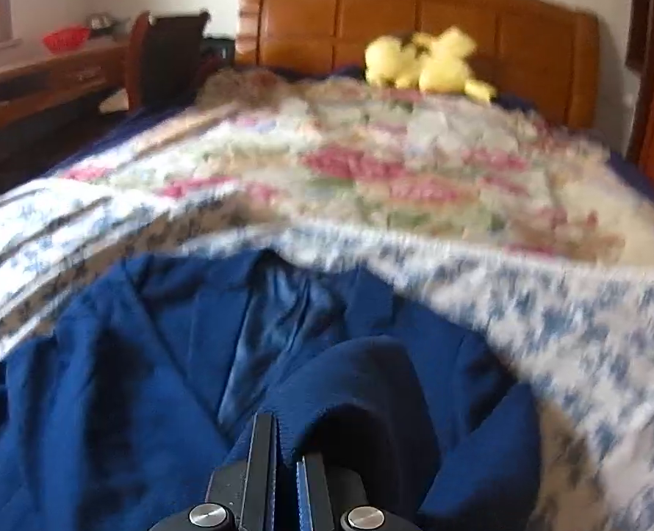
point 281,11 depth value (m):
1.67
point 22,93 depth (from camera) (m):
1.22
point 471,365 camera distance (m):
0.39
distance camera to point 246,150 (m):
1.00
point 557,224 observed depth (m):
0.75
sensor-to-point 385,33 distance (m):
1.60
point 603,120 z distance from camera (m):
1.62
